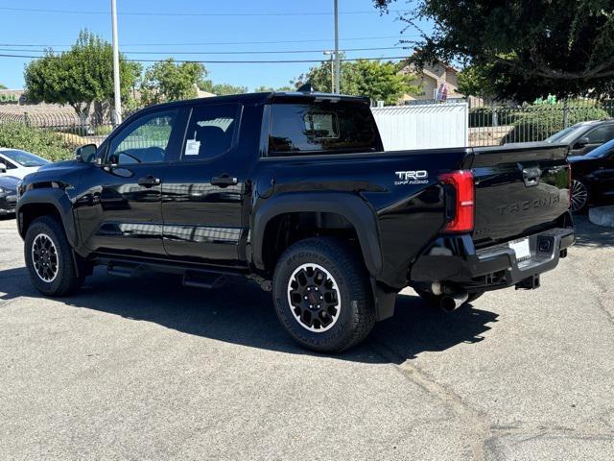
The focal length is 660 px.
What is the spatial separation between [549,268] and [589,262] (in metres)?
3.67

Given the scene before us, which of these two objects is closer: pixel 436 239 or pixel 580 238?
pixel 436 239

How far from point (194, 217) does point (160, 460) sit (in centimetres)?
260

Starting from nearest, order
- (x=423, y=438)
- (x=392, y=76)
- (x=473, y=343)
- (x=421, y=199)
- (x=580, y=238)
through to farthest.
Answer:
(x=423, y=438), (x=421, y=199), (x=473, y=343), (x=580, y=238), (x=392, y=76)

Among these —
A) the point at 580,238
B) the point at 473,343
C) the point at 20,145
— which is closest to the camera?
the point at 473,343

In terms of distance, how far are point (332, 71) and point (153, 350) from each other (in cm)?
6679

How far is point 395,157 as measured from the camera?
14.7ft

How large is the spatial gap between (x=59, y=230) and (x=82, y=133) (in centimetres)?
1925

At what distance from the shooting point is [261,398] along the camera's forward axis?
426 cm

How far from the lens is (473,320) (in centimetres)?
592

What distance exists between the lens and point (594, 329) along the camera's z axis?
552 centimetres

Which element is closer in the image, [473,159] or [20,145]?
[473,159]

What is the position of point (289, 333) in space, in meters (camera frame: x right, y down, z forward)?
(-0.14, 0.81, 5.24)

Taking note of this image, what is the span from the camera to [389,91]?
65.8 m

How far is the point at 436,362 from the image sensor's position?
15.9 feet

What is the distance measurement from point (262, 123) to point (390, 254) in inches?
66.6

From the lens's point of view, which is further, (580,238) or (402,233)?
(580,238)

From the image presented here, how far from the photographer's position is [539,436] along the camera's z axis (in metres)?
3.61

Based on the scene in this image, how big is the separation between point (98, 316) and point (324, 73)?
74.1 meters

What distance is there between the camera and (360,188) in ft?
15.2

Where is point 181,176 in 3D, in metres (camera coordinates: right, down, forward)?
(-1.10, -0.47, 5.80)

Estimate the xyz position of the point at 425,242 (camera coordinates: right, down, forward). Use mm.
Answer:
(786, 80, 4402)

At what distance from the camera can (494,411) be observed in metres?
3.95
